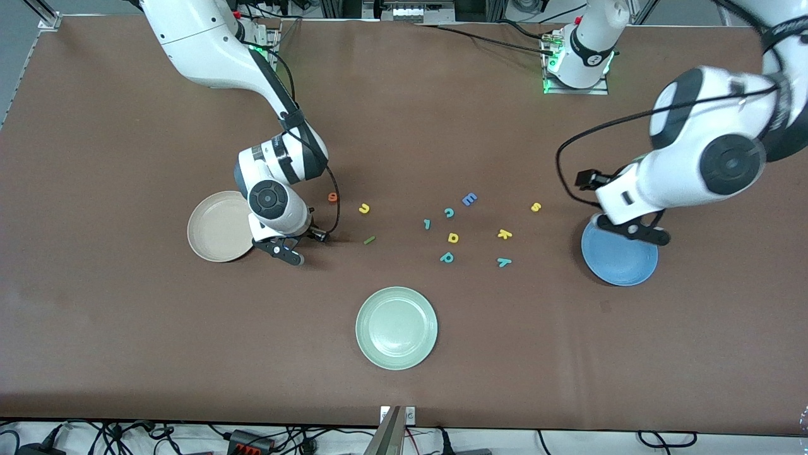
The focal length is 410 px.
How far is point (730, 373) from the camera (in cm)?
99.7
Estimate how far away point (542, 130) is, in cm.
121.1
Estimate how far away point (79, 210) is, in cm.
113.2
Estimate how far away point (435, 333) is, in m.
1.008
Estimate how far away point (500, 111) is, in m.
1.234
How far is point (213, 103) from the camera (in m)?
1.248
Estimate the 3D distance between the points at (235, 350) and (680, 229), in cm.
120.5
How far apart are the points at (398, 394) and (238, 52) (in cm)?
79.2
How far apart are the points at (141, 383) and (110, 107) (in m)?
0.818
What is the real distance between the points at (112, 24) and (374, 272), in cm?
119.2
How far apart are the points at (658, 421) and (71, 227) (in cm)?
157.2
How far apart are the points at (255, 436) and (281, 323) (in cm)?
25.8
